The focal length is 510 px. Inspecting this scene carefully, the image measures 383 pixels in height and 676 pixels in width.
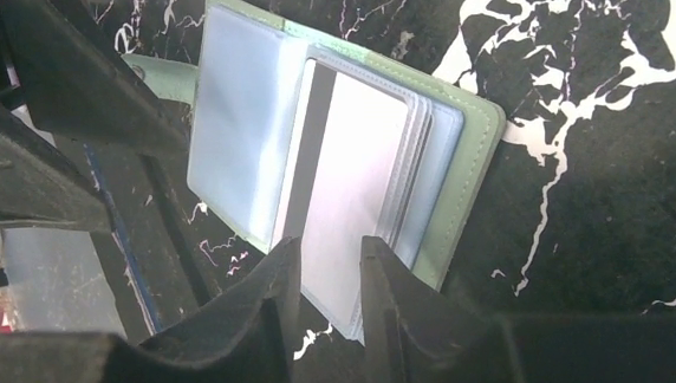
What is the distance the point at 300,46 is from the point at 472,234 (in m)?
0.096

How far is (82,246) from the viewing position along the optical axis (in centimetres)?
45.5

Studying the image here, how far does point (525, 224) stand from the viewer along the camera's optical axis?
14.9 cm

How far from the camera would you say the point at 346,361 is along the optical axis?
0.215 metres

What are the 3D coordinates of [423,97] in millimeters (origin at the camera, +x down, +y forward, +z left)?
(-28, 154, -26)

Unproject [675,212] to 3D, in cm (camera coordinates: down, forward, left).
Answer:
(0.5, 12.1, -8.0)

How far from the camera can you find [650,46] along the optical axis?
4.69 inches

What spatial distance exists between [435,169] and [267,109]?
87mm

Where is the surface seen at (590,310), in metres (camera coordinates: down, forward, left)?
(0.032, 0.138, -0.068)

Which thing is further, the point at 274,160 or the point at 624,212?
the point at 274,160

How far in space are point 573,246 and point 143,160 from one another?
0.285 m

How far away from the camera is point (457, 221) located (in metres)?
0.157

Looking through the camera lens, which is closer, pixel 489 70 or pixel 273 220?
pixel 489 70

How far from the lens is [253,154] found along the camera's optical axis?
0.225 meters

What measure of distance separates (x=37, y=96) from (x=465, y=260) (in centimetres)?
17.9

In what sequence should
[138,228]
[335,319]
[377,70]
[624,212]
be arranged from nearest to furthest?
[624,212]
[377,70]
[335,319]
[138,228]

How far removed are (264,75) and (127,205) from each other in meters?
0.212

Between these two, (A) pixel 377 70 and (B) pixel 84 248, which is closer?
(A) pixel 377 70

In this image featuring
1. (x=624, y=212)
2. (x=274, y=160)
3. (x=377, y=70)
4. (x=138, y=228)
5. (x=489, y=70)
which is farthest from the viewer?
(x=138, y=228)

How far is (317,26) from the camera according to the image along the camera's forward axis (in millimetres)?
200

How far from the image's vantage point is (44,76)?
20.0cm

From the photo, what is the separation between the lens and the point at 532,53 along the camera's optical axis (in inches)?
5.50

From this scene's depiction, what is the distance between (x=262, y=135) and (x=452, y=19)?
96 millimetres
